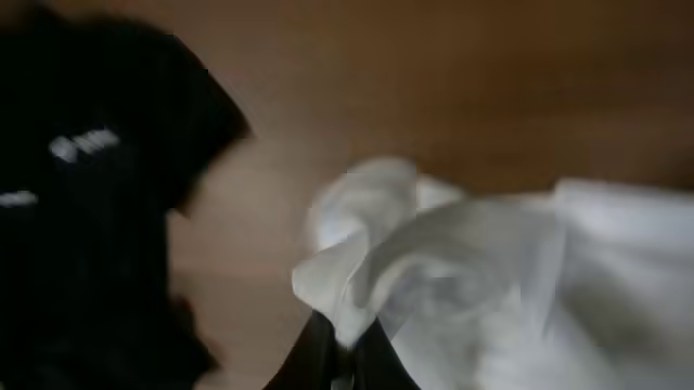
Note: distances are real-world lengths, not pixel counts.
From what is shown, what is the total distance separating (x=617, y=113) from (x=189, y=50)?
1.207 feet

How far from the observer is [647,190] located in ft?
0.795

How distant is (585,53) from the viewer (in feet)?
0.845

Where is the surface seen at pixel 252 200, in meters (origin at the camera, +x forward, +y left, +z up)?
(0.314, 0.085, -0.004)

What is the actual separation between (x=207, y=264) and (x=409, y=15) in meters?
0.279

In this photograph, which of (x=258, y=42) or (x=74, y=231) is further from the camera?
(x=74, y=231)

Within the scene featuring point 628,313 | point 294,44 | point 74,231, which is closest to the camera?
point 628,313

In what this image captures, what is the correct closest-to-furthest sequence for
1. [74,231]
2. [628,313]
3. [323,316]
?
[323,316] < [628,313] < [74,231]

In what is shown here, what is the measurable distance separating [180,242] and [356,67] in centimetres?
22.6

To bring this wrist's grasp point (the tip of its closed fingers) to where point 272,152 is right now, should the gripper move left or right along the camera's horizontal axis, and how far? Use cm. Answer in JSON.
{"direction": "left", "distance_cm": 6.5}

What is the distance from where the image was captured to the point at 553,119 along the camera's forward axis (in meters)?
0.260

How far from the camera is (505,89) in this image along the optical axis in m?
0.269

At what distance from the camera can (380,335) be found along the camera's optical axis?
7.3 cm

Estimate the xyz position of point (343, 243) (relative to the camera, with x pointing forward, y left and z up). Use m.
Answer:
(0.277, 0.004, -0.037)

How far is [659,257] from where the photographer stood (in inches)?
8.92

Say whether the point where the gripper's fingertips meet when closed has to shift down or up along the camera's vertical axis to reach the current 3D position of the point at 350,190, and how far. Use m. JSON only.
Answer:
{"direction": "up", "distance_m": 0.038}

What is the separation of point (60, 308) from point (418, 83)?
0.408m

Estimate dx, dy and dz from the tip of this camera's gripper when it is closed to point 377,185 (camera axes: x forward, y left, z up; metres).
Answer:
(0.186, -0.025, 0.042)

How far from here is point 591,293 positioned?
23.3 cm

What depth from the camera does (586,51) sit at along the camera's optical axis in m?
0.257

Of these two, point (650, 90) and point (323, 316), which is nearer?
point (323, 316)

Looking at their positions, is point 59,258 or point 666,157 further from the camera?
point 59,258

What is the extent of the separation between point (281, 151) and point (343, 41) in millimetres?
108

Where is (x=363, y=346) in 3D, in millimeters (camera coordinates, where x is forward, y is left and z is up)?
(69, -3, -30)

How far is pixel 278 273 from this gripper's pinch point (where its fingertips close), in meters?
0.219

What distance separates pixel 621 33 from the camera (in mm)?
253

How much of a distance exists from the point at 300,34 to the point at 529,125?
20.6 cm
